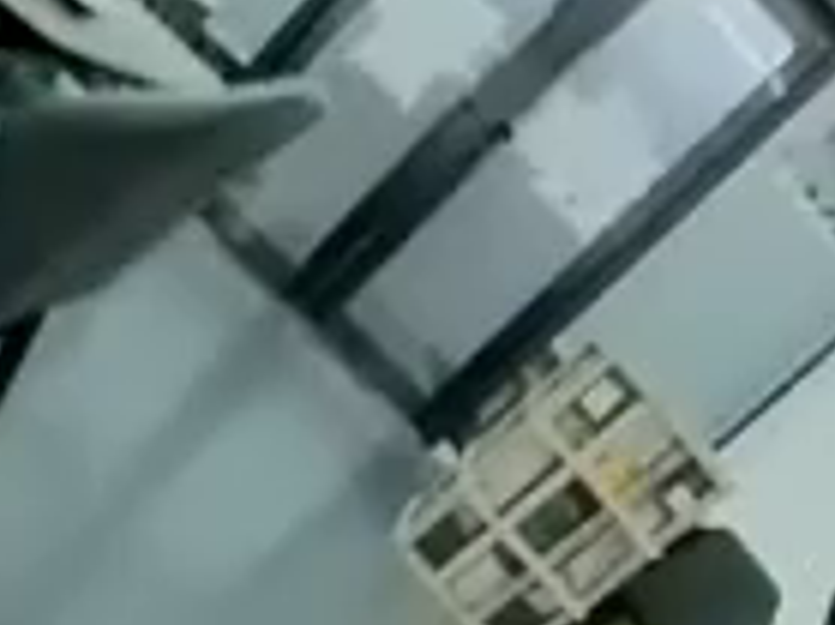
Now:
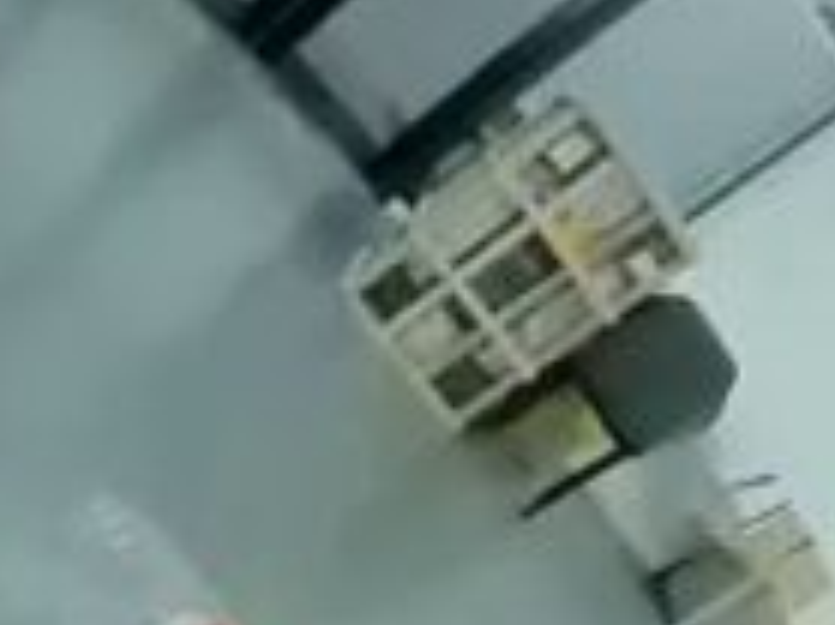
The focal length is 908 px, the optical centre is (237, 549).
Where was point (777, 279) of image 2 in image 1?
[812, 497]
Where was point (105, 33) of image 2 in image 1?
[167, 304]
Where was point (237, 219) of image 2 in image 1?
[295, 476]
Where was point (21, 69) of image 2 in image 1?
[92, 345]
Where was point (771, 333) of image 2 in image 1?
[809, 553]
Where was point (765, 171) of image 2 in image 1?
[791, 390]
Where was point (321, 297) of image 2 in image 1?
[376, 549]
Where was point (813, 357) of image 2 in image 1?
out of view
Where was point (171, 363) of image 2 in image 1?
out of view
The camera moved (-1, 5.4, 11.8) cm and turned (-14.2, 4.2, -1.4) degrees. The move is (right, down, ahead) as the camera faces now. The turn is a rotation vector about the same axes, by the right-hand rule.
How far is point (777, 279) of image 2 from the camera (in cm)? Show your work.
Same point in image 1: (812, 497)
Lens distortion: too large to triangulate
Depth ≈ 330.3 cm
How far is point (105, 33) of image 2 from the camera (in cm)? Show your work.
Same point in image 1: (167, 304)
Lens distortion: too large to triangulate
Depth ≈ 231.3 cm
